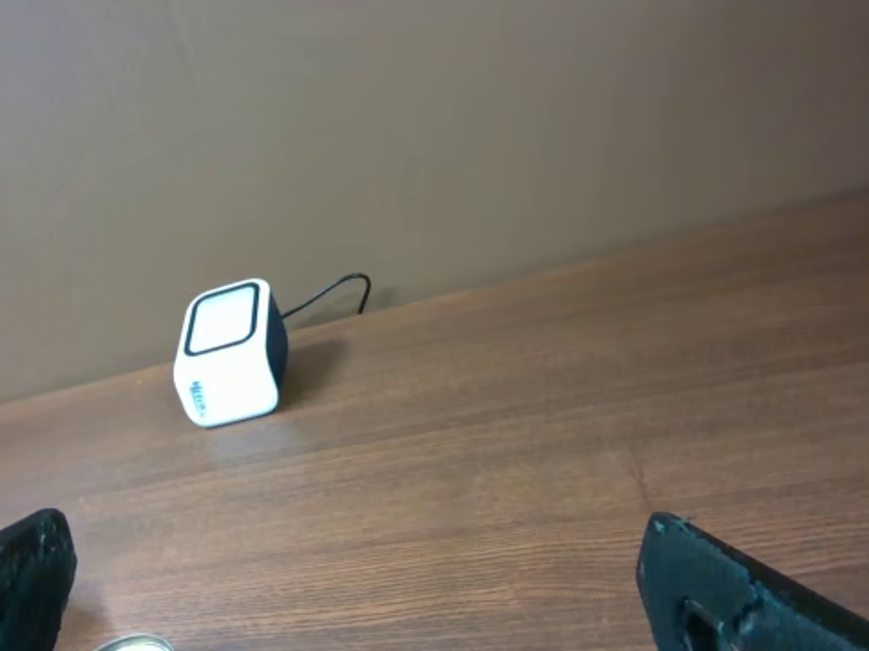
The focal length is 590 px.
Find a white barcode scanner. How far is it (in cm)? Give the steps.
Position in the image: (236, 342)
Edges: (174, 367), (287, 339)
Apparent size = √((287 − 174)² + (367 − 339)²) = 116 px
True size ≈ 10.4 cm
Depth = focal length × true size ÷ apparent size = 590 × 10.4 ÷ 116 = 52.9 cm
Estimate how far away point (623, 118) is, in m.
0.55
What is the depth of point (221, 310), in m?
0.55
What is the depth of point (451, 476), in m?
0.38
